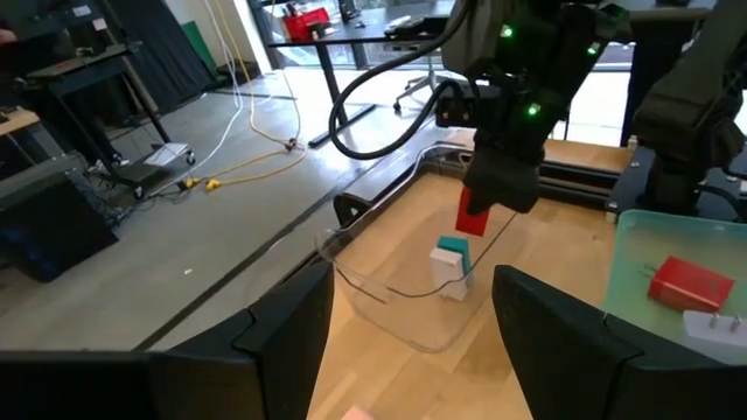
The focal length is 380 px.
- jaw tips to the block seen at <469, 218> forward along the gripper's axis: 12.2 inches
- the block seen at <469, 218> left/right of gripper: right
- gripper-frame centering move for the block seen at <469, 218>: 3.7 inches right, then 3.8 inches down
